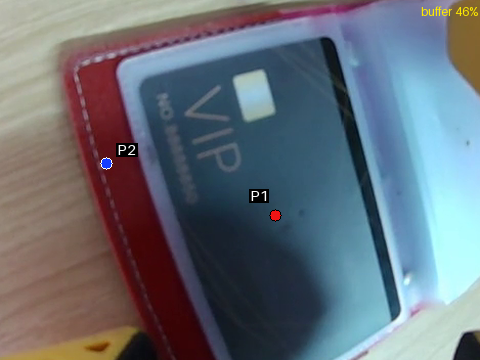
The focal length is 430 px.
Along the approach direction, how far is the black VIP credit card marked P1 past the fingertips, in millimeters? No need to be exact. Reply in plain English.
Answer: 25 mm more.
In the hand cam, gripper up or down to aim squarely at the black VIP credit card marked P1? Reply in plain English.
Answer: Nudge it up.
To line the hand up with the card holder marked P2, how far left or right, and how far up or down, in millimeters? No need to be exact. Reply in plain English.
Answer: Move 44 mm left and 41 mm up.
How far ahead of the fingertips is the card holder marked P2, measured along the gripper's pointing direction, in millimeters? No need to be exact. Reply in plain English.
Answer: 17 mm or so.
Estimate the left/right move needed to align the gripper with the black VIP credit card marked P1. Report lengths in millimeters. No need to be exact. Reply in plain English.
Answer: 8 mm left, approximately.
